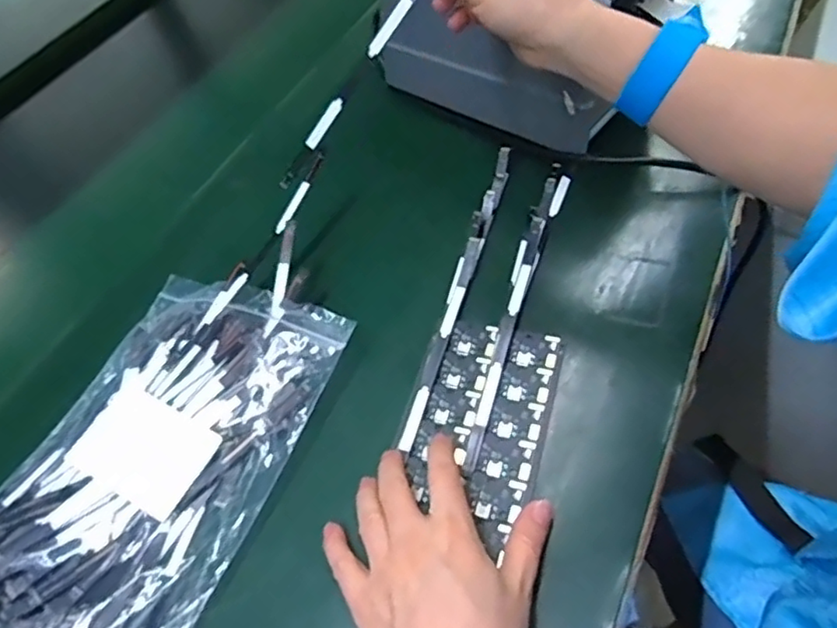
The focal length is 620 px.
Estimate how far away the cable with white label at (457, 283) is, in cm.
39.1
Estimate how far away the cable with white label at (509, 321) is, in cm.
38.1
